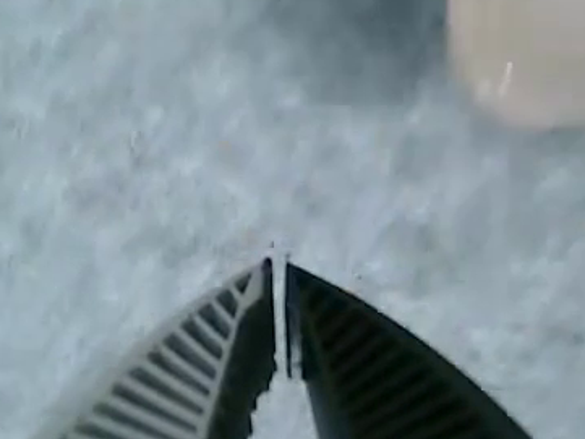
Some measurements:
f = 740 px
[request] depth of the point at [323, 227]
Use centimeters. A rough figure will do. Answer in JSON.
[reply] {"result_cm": 18}
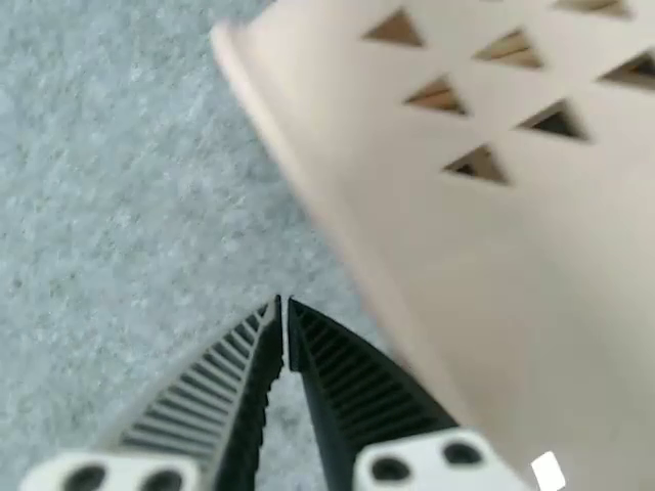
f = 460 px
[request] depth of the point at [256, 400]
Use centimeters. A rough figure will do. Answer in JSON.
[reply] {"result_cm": 10}
